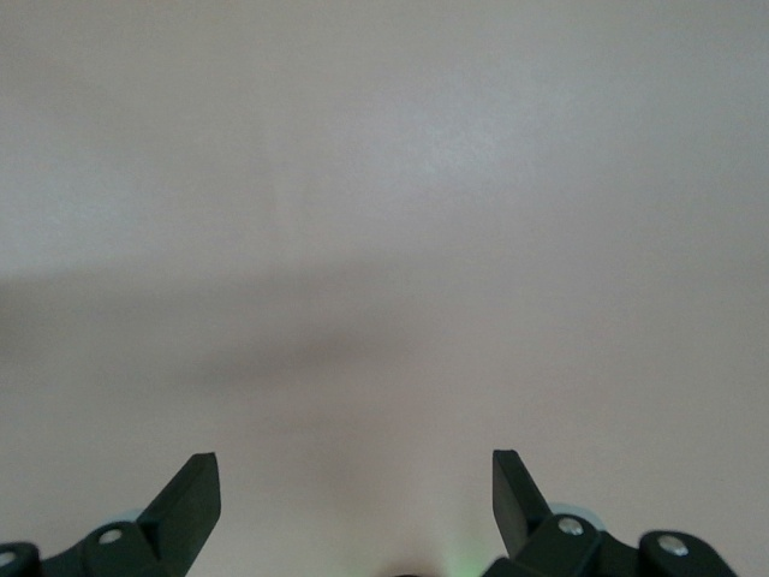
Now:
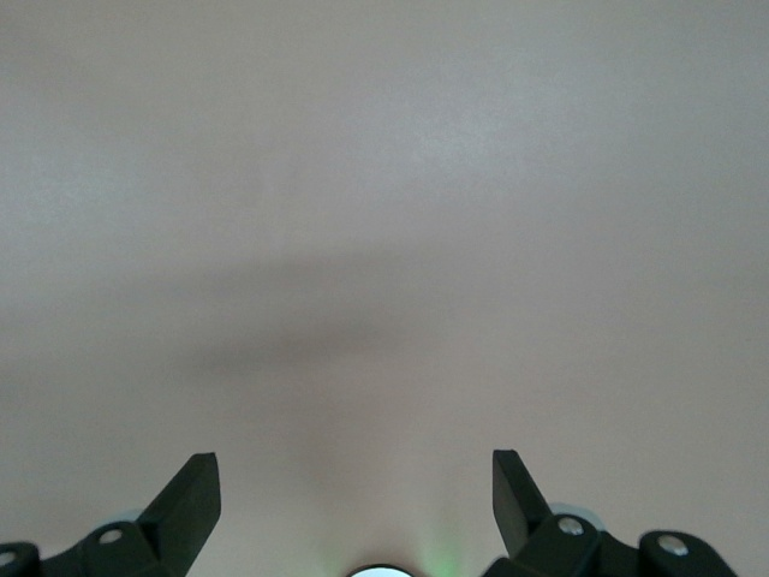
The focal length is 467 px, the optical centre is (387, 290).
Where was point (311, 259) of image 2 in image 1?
[327, 271]
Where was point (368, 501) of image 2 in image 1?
[390, 512]
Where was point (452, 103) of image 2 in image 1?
[462, 113]
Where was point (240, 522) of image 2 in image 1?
[263, 537]
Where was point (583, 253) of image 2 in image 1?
[596, 255]
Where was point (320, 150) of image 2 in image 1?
[333, 164]
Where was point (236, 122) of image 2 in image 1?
[249, 138]
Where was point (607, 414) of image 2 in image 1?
[626, 414]
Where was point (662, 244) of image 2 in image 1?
[674, 244]
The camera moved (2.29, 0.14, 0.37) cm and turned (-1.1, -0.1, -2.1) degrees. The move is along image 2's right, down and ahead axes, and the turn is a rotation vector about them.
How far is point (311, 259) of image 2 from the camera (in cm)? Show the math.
Match in image 1: (327, 271)
Lens distortion: small
Without the rotation = (327, 271) rotated by (1.1, 0.1, 2.1) degrees = (329, 260)
Parallax in x = 329 - 311 = 18 px
Pixels from centre = 329 - 387 = -58 px
Depth = (focal length * move right - pixels from centre * move ahead) / parallax = (467 * 2.29 - (-58) * 0.37) / 18 = (1069.43 - (-21.46)) / 18 = 1090.89 / 18 = 60.6 cm
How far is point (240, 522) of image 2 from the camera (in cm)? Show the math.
Match in image 1: (263, 537)
Lens distortion: small
Without the rotation = (263, 537) rotated by (1.1, 0.1, 2.1) degrees = (256, 521)
Parallax in x = 256 - 240 = 16 px
Pixels from centre = 256 - 387 = -131 px
Depth = (focal length * move right - pixels from centre * move ahead) / parallax = (467 * 2.29 - (-131) * 0.37) / 16 = (1069.43 - (-48.47)) / 16 = 1117.9 / 16 = 69.9 cm
